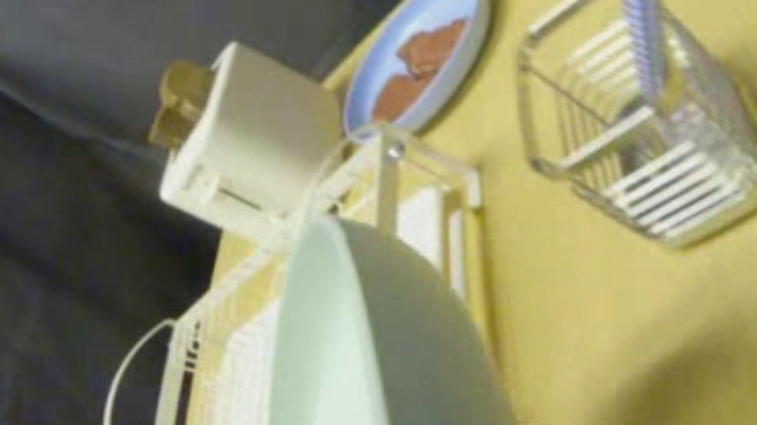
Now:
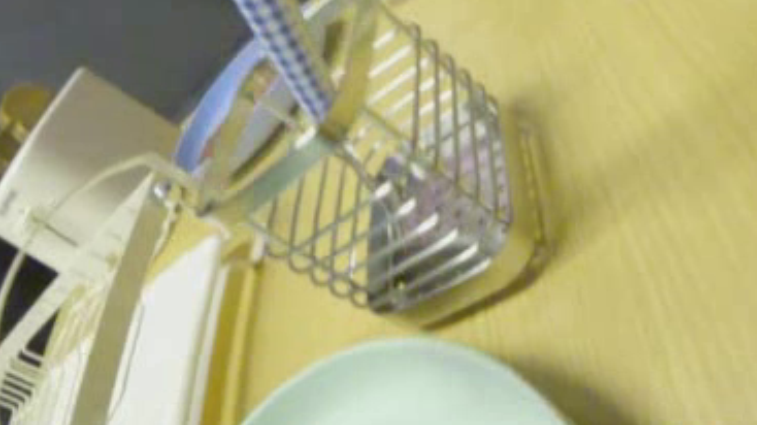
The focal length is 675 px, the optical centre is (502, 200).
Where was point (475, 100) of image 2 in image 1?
[698, 53]
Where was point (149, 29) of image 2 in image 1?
[281, 2]
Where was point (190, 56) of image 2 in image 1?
[321, 25]
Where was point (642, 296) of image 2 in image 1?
out of view
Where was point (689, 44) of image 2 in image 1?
out of view
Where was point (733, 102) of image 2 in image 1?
out of view
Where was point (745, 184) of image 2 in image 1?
out of view
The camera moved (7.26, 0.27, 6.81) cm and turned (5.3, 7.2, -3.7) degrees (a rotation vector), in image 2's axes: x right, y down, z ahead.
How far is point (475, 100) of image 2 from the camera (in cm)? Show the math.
Same point in image 1: (698, 53)
Lens distortion: too large to triangulate
Depth by eye ≈ 25.8 cm
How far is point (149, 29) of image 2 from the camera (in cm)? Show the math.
Same point in image 1: (281, 2)
Lens distortion: too large to triangulate
Depth by eye ≈ 84.1 cm
